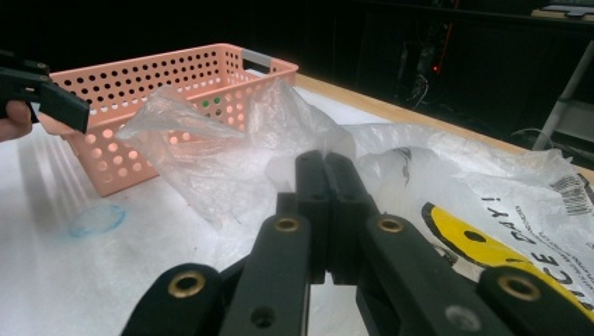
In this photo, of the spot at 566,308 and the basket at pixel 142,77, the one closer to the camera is the spot at 566,308.
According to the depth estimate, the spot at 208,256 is 253mm from the camera.
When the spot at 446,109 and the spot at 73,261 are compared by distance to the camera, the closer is the spot at 73,261.
